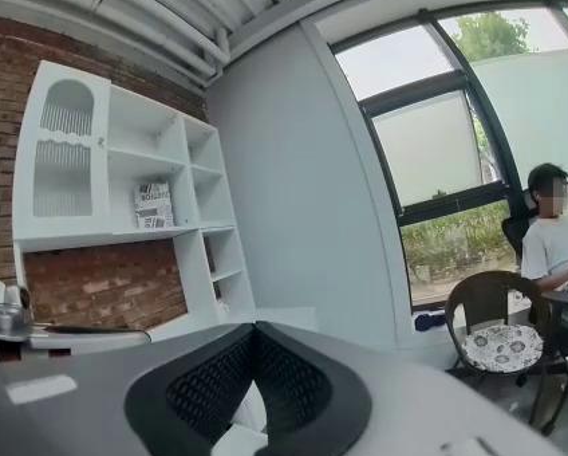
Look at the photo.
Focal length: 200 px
The spot at column 264, row 153 — depth, in cm? Roughly is fine. 136 centimetres.
How far is the spot at column 307, row 166 from where the picture was taken, in cm? Roughly is fine. 125 centimetres.
What's the distance from my viewpoint to the spot at column 229, row 243, in cm? Roughly is fine. 114 centimetres.
What's the camera's distance to the spot at column 277, row 150, in cm? Roughly is fine. 132 centimetres.
Estimate how far from the lens the spot at column 327, row 81 is. (in cm) Roughly is fine. 117 centimetres.
Distance of the spot at column 354, row 278 from the lens, in cm? Roughly is fine. 117 centimetres.
Checking: how far is the spot at column 374, row 106 from my camera right now, in cm? Roughly is fine. 129 centimetres.
